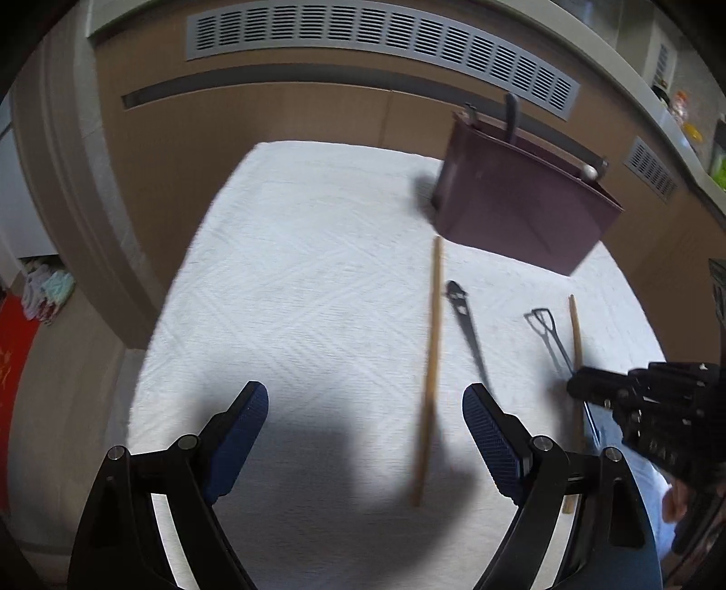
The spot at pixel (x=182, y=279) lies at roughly 17.1 cm from the camera.
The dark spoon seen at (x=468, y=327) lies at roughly 18.6 cm from the camera.
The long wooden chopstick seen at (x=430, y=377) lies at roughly 15.9 cm from the camera.
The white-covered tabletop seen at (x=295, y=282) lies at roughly 18.6 cm from the camera.
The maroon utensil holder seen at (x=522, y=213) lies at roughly 20.5 cm from the camera.
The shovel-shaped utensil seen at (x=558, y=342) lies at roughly 19.2 cm from the camera.
